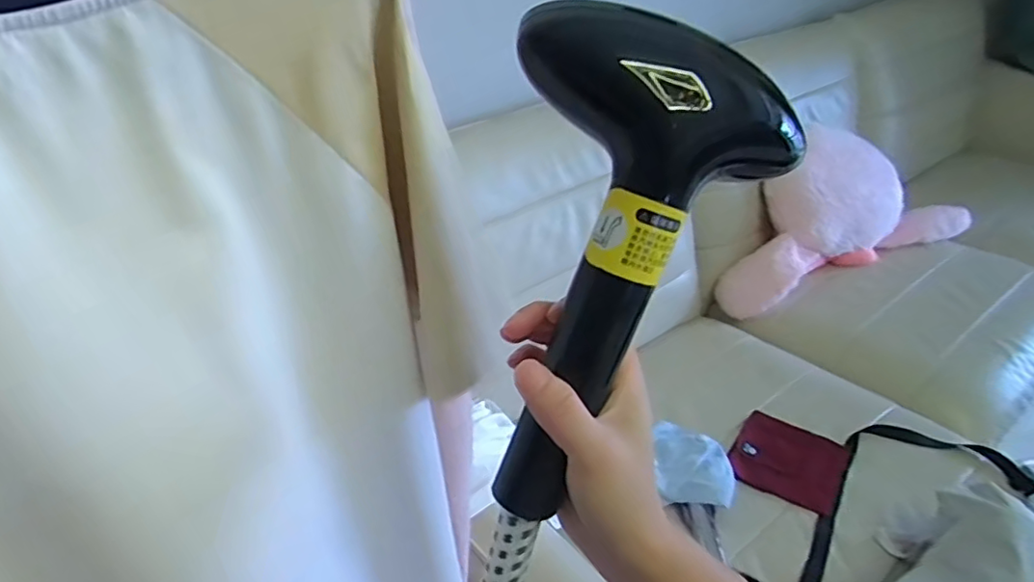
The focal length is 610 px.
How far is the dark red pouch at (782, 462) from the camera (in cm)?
105.7
